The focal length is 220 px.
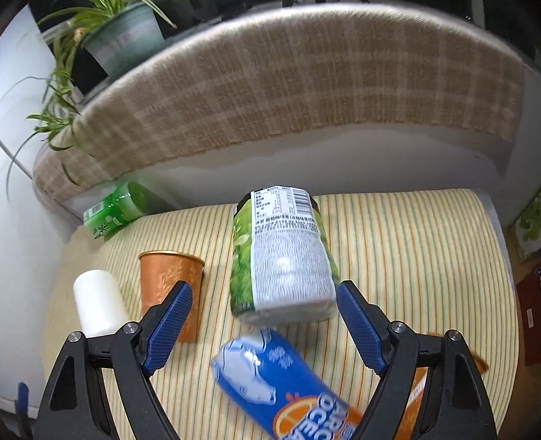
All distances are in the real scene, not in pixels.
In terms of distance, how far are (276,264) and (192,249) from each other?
0.514 ft

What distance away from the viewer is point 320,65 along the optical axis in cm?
15.3

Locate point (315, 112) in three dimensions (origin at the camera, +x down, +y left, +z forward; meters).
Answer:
(-0.109, -0.046, 0.198)

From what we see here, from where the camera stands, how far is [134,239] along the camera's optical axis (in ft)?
0.960

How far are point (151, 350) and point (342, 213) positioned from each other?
21.6 cm

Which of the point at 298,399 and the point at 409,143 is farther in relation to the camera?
the point at 409,143

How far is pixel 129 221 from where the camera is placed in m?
0.312

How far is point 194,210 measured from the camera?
28.8cm

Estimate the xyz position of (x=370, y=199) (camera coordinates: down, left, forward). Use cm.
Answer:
(-2.3, -11.4, 22.9)

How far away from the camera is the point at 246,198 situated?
0.176 metres

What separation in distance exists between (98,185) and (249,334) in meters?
0.386

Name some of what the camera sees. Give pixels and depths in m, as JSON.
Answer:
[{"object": "green-labelled cup", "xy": [279, 265], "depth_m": 0.131}, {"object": "blue-orange cup", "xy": [290, 396], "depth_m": 0.102}]

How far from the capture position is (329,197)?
24.5 centimetres

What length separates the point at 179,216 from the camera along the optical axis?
0.289m

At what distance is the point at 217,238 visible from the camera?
253mm

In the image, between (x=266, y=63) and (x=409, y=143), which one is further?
(x=409, y=143)

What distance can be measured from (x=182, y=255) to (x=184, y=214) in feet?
0.384

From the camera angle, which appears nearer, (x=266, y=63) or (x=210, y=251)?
(x=266, y=63)
